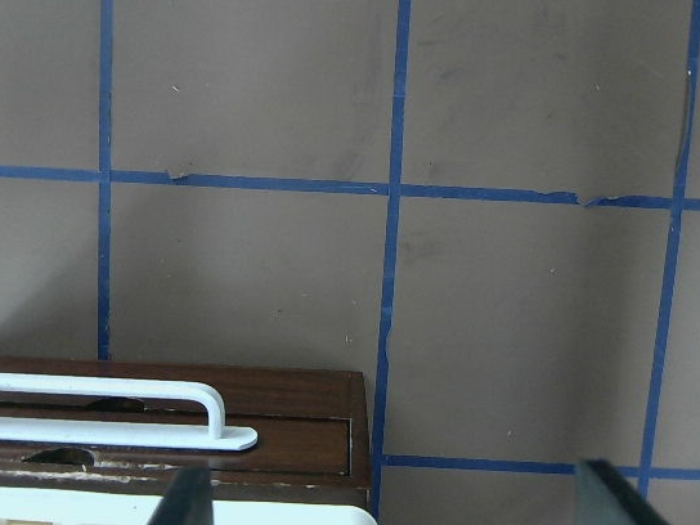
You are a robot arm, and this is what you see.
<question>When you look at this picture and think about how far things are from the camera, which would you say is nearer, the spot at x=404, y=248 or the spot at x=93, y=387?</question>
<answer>spot at x=93, y=387</answer>
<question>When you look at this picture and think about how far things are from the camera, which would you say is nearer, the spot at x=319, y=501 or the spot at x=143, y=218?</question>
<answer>spot at x=319, y=501</answer>
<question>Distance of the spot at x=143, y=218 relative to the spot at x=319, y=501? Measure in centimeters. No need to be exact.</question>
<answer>30</answer>
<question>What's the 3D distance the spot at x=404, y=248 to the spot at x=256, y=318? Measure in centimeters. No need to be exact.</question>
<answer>14</answer>
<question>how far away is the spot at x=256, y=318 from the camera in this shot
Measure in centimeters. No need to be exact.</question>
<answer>52</answer>
